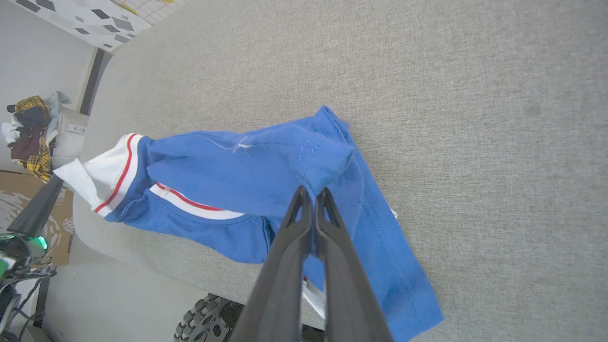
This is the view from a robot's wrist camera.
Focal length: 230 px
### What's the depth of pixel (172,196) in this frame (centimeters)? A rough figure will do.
About 28 cm

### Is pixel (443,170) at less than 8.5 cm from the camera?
No

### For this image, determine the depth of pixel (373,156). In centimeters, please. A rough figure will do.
About 20 cm

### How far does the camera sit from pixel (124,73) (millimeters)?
About 497 mm

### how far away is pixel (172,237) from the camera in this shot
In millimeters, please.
About 325 mm

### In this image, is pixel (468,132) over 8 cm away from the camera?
Yes

